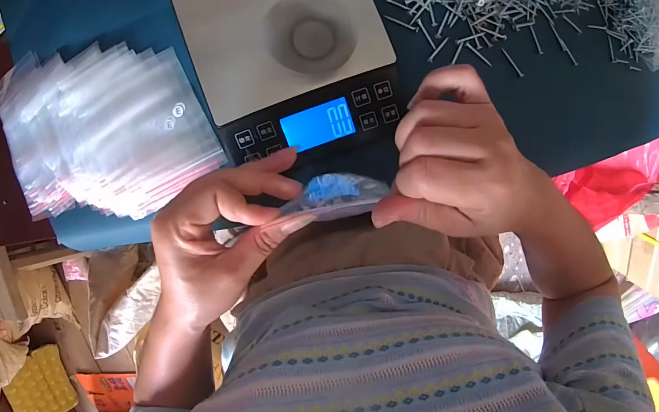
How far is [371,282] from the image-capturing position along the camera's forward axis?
0.316 metres

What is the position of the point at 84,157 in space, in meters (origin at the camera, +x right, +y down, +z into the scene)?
(-0.243, -0.047, 0.290)

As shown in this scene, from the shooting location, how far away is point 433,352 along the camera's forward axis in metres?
0.224

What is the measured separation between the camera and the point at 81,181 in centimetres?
29.8

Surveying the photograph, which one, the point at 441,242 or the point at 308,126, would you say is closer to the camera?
the point at 308,126

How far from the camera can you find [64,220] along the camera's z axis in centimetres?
31.9

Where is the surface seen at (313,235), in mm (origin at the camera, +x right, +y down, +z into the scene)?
(-17, 32, 374)

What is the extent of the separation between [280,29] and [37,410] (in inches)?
51.61

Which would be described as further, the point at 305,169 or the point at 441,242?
the point at 441,242

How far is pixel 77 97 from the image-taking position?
277 mm

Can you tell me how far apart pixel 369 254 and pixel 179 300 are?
196mm

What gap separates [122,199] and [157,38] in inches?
6.36

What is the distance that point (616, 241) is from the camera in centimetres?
77.7

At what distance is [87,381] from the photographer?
0.875m

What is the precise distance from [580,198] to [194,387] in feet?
2.537

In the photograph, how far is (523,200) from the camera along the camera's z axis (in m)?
0.191

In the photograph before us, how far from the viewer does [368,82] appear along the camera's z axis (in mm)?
284

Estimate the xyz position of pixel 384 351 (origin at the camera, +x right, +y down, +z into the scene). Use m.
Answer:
(0.040, 0.101, 0.231)

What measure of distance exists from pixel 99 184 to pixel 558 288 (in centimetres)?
45.2

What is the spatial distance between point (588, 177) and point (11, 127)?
1017mm
